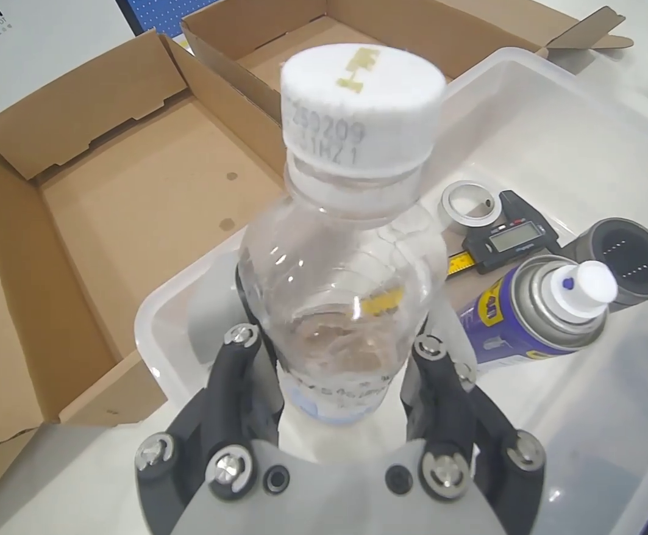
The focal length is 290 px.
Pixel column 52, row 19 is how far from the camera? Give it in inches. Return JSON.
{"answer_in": 57.0}

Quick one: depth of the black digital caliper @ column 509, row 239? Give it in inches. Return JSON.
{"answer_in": 8.6}

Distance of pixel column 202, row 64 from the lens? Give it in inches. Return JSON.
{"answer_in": 10.8}

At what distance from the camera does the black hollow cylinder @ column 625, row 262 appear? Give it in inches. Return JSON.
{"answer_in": 6.4}

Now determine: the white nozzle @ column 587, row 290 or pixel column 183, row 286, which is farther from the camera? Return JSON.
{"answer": "pixel column 183, row 286"}

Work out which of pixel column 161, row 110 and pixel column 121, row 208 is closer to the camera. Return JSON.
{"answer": "pixel column 121, row 208"}

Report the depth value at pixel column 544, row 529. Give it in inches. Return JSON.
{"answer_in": 5.9}

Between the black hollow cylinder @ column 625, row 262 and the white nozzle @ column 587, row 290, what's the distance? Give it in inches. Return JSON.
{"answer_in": 4.3}

